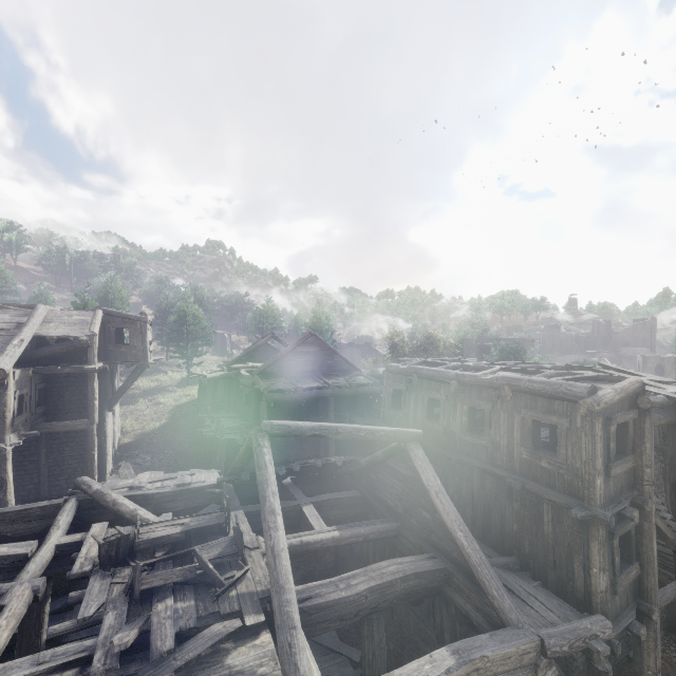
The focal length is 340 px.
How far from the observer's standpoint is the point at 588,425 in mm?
8430

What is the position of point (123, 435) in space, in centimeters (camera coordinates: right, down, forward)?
(-1584, 720, 2491)

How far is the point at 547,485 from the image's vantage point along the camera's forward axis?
9.33m

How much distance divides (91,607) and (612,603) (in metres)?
11.7

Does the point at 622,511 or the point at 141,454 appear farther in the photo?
the point at 141,454

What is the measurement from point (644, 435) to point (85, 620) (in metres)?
13.5

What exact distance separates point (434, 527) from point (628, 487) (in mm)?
5356

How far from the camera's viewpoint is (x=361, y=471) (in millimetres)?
13055

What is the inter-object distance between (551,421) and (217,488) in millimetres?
11555

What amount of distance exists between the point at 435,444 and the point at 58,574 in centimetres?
1202

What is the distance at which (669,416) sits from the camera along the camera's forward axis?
31.3 feet

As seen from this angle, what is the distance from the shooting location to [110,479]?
13664 mm

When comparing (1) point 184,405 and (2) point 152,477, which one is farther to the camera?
(1) point 184,405

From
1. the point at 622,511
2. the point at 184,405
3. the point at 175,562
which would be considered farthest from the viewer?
the point at 184,405

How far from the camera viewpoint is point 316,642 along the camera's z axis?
11.7 metres

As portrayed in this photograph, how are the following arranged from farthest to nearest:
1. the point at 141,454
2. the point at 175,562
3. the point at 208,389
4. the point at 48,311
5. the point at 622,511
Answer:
the point at 208,389 > the point at 141,454 > the point at 48,311 > the point at 622,511 > the point at 175,562

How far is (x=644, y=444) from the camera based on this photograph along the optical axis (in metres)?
9.14

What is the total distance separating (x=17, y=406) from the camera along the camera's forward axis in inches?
571

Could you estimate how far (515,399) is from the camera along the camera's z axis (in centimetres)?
1024

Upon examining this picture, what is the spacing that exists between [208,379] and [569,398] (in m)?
22.9

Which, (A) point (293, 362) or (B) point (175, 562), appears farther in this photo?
(A) point (293, 362)

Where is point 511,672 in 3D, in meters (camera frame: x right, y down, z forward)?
(3.19, 6.14, 6.20)

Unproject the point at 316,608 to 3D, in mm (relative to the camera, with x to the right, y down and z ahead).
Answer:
(-454, 5680, 7086)
